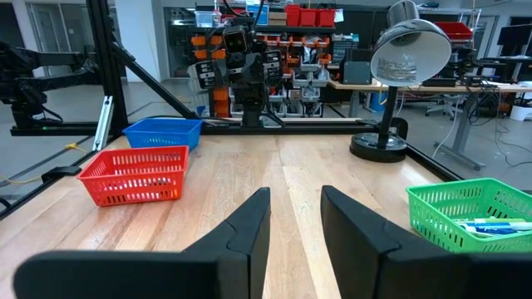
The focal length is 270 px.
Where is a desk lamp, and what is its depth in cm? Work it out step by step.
Pixel: (411, 57)
Endpoints: (371, 160), (424, 20)
Apparent size = sqrt((424 - 371)^2 + (160 - 20)^2) = 150 px
Actual size ≈ 28.5 cm
Depth = focal length * actual size / apparent size = 270 * 28.5 / 150 = 51.3 cm
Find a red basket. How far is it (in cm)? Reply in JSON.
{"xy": [131, 175], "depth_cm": 39.1}
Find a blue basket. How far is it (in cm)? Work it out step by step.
Pixel: (150, 137)
Endpoints: (123, 132), (198, 135)
Apparent size = sqrt((198 - 123)^2 + (135 - 132)^2) = 75 px
Actual size ≈ 16.0 cm
Depth = focal length * actual size / apparent size = 270 * 16.0 / 75 = 57.6 cm
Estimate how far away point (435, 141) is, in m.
3.131
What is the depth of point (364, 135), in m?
0.671
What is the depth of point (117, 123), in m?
0.710
